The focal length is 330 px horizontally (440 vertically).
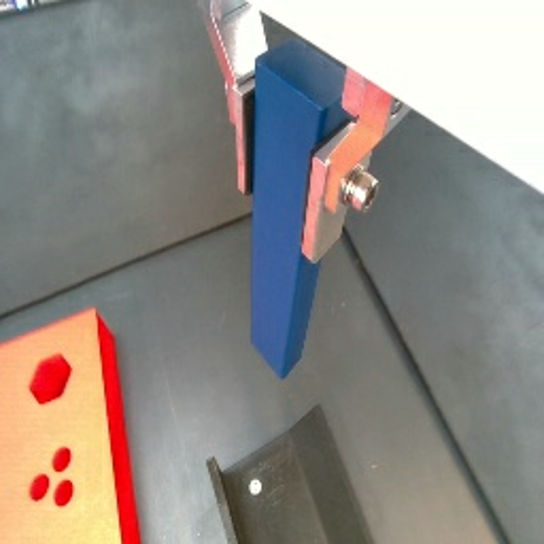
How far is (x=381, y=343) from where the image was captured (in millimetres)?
374

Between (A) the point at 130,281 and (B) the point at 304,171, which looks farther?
(A) the point at 130,281

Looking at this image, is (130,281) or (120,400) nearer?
(120,400)

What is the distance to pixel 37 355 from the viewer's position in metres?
0.304

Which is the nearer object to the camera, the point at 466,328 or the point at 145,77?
the point at 466,328

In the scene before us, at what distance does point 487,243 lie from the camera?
1.055ft

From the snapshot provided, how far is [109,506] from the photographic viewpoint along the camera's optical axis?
0.258 metres

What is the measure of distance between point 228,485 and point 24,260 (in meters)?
0.285

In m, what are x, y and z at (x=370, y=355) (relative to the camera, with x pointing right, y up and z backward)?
(0.116, -0.068, -0.367)

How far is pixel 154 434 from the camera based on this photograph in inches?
12.93

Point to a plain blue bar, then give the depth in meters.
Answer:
[283, 236], 0.153 meters

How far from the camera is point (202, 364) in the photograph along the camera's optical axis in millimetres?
358

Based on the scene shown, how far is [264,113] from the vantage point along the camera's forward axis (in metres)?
0.125

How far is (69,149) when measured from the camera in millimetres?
353

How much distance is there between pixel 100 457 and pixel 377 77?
0.293 m

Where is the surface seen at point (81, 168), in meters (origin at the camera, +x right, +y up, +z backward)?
(-0.201, 0.087, -0.361)

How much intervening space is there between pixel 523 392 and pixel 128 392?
1.237 ft

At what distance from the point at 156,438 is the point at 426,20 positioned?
0.336 metres
